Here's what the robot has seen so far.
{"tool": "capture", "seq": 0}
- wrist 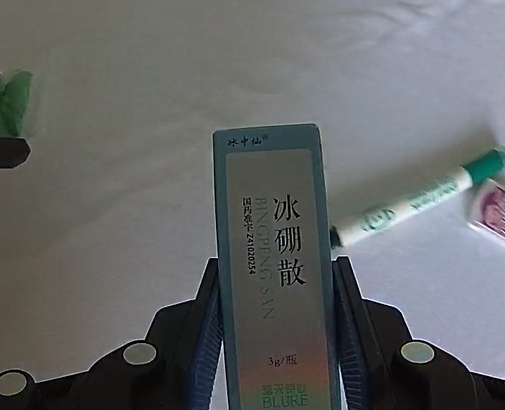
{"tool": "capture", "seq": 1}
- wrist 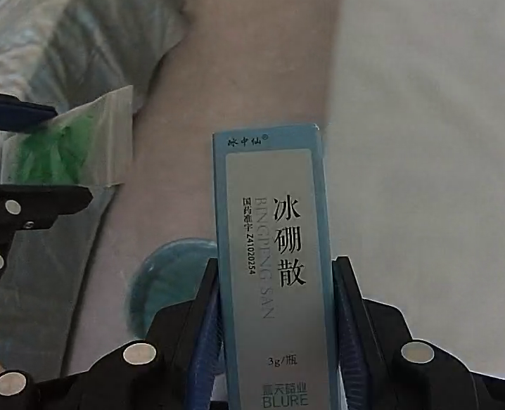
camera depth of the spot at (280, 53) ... 105.3 cm
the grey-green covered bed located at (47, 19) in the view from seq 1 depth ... 75.6 cm
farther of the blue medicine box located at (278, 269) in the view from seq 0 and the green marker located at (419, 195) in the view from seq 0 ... the green marker
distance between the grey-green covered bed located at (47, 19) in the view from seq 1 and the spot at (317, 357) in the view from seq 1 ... 88.5 cm
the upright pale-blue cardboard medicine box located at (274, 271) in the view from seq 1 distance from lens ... 11.0 cm
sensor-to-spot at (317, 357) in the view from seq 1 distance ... 10.4 cm
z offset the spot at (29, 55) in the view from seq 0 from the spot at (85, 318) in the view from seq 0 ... 8.1 cm
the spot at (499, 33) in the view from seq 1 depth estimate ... 23.7 cm
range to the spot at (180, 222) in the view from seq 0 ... 24.2 cm
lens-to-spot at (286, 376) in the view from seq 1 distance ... 10.3 cm
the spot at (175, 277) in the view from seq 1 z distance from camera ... 75.6 cm
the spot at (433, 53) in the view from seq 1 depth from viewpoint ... 24.0 cm
